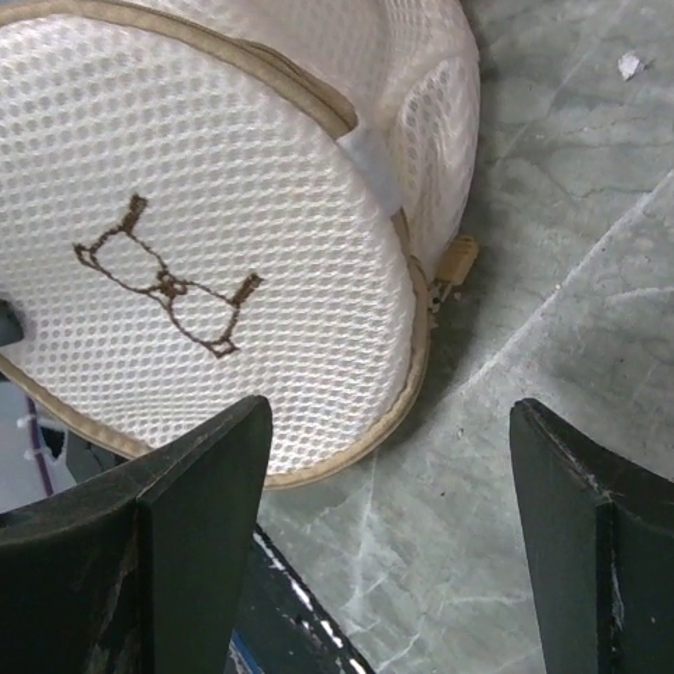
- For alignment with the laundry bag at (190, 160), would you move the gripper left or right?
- Left.
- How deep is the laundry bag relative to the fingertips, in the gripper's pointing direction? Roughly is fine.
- 2 inches.
